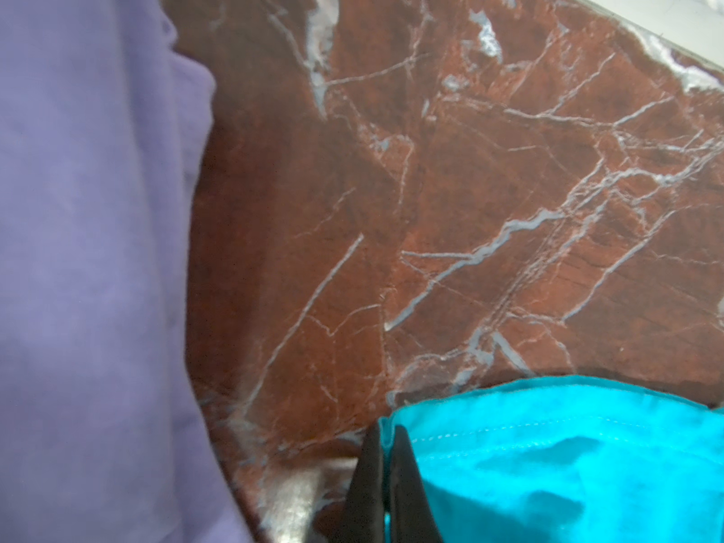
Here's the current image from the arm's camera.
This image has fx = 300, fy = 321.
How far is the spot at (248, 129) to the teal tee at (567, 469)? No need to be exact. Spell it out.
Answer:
one hundred fifty millimetres
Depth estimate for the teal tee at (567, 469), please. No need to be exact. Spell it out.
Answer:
one hundred five millimetres
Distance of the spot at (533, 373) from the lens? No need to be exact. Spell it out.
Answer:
one hundred three millimetres
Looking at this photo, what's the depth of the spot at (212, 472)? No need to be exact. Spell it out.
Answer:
eighty-eight millimetres
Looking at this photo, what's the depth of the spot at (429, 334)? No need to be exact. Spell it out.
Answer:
ninety-seven millimetres
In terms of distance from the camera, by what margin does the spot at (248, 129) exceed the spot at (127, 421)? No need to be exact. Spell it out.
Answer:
thirty-four millimetres
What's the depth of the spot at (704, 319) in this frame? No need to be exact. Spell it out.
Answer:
one hundred nine millimetres
